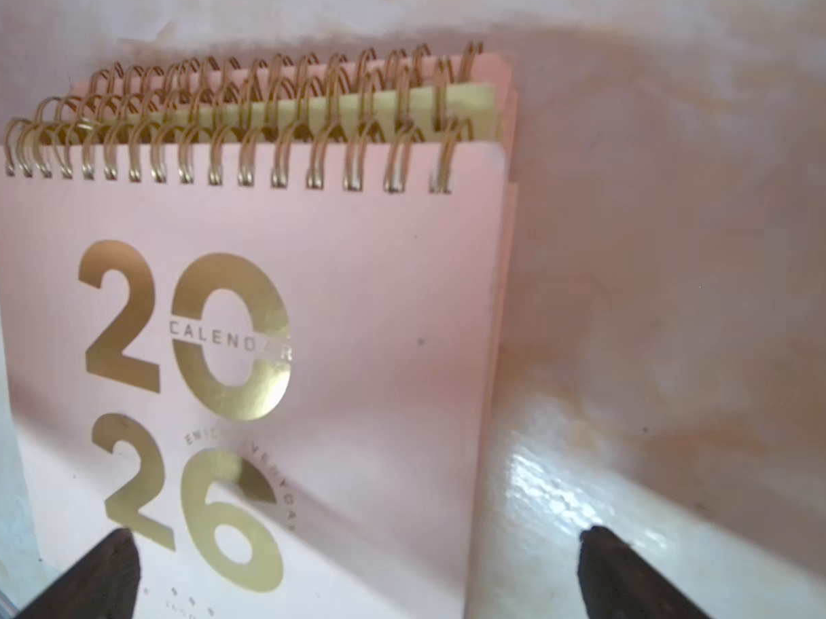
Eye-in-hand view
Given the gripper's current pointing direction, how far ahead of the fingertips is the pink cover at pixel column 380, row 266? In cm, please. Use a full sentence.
To be level with the pink cover at pixel column 380, row 266, the gripper must still advance 1.9 cm.
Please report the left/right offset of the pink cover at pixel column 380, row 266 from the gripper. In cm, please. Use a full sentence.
Centering the tool tip on the pink cover at pixel column 380, row 266 calls for a sideways translation of 0.4 cm right.
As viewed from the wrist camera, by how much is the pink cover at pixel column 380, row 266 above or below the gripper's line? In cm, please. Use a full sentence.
Aligning the fingers with the pink cover at pixel column 380, row 266, as seen in the wrist camera, takes a vertical move of 5.4 cm up.
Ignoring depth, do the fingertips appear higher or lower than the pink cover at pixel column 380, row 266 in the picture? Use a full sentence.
In the picture, the fingertips appear lower than the pink cover at pixel column 380, row 266.
